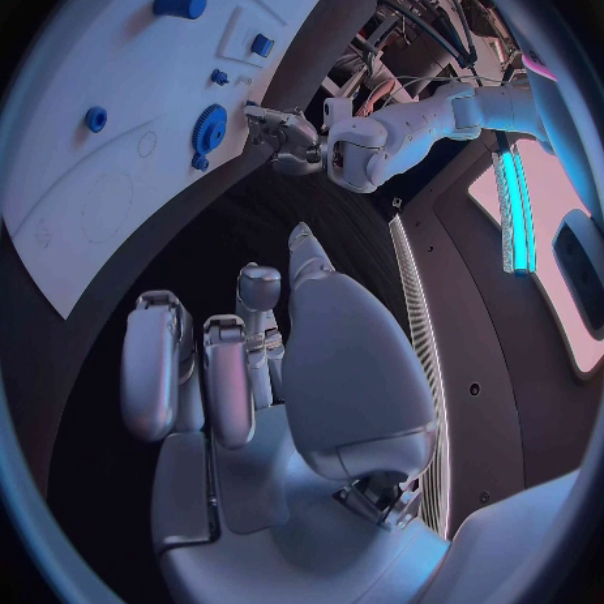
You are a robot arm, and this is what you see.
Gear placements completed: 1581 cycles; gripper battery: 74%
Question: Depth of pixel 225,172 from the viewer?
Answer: 34.3 cm

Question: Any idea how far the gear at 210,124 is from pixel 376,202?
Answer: 278.5 cm

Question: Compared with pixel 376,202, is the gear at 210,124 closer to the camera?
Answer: Yes

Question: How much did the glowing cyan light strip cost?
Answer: I can't tell its price from a photo.

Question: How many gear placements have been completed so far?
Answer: 1581 cycles

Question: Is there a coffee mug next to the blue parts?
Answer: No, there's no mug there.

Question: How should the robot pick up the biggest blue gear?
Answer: Grip it gently by its outer rim and lift it straight up, without forcing it.

